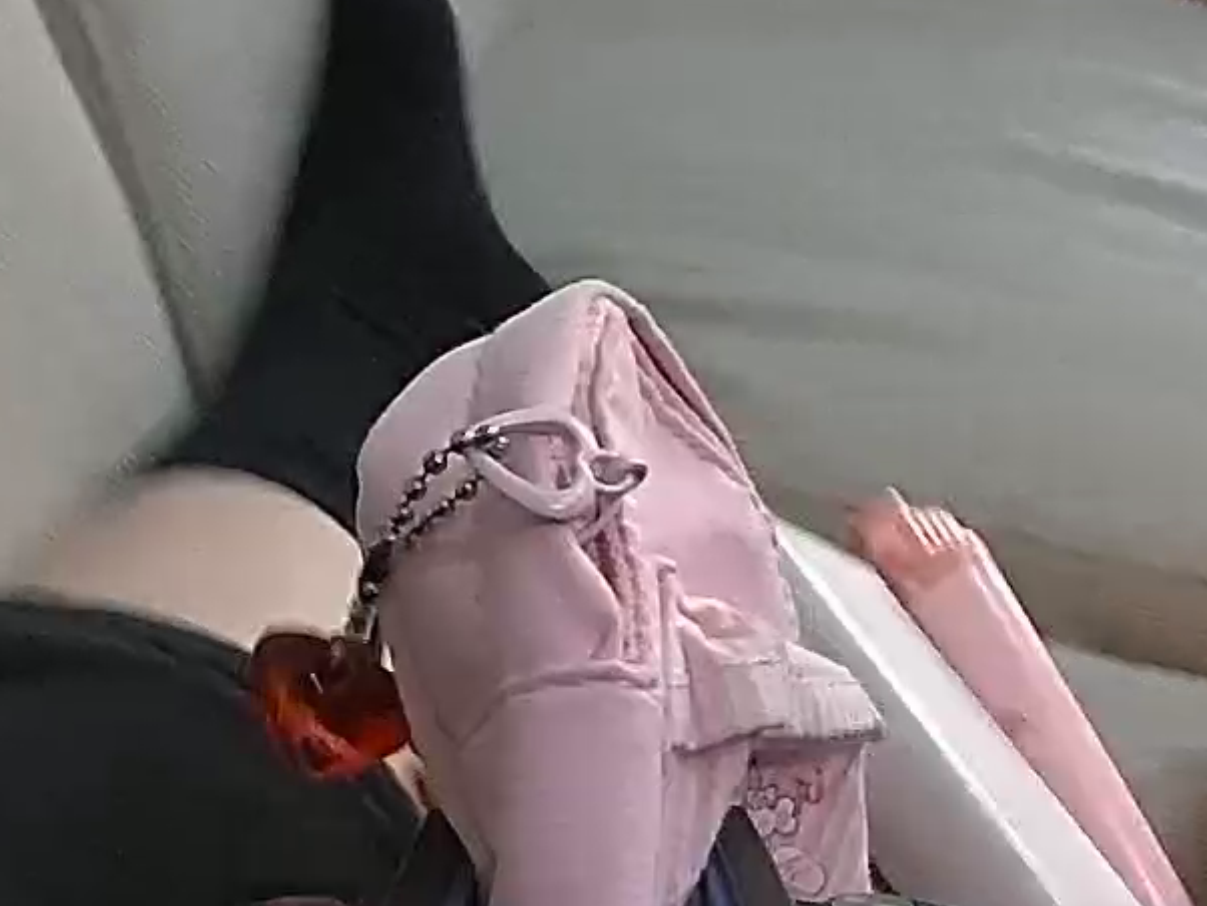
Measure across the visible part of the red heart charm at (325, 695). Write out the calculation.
Actual span ≈ 1.7 cm
Opposite edges: (297, 632), (361, 776)
Apparent span = √((361 - 297)² + (776 - 632)²) = 158 px
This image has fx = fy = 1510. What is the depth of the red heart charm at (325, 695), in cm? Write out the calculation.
Depth = focal length · actual span / apparent span = 1510 · 1.7 / 158 = 16.2 cm
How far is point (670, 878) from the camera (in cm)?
12.5
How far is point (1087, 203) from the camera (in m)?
0.584
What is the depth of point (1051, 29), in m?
0.711
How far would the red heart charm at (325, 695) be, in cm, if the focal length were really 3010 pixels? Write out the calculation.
Depth = focal length · actual span / apparent span = 3010 · 1.7 / 158 = 32.4 cm
